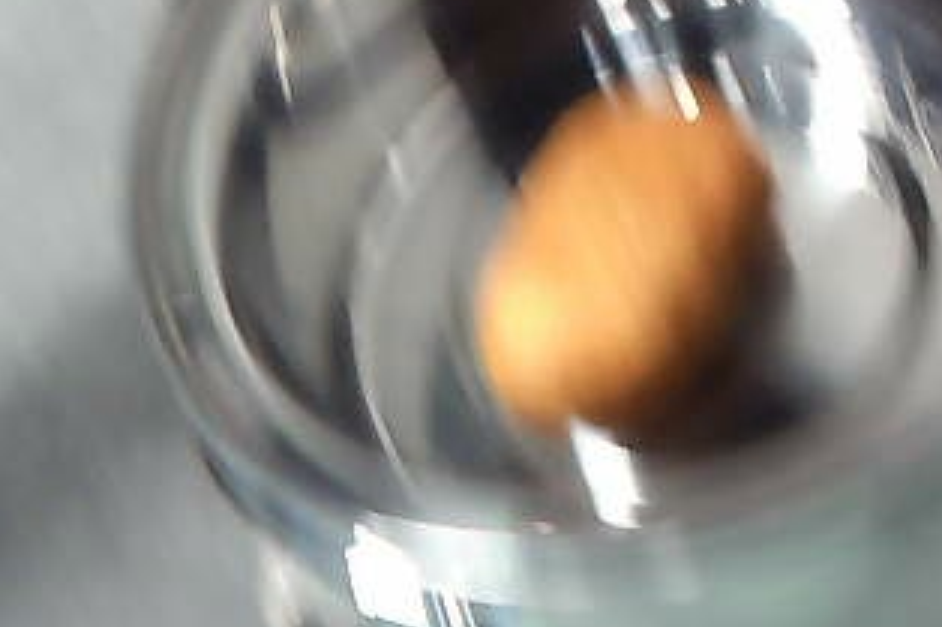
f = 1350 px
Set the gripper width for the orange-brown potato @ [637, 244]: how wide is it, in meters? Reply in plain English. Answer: The orange-brown potato @ [637, 244] has a width of 0.063m.
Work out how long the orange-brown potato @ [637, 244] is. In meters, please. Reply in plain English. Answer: The maximum extent of the orange-brown potato @ [637, 244] is roughly 0.092m.
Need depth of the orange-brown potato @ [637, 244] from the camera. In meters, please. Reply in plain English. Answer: Relative to the camera, the orange-brown potato @ [637, 244] sits at a depth of 0.318m.
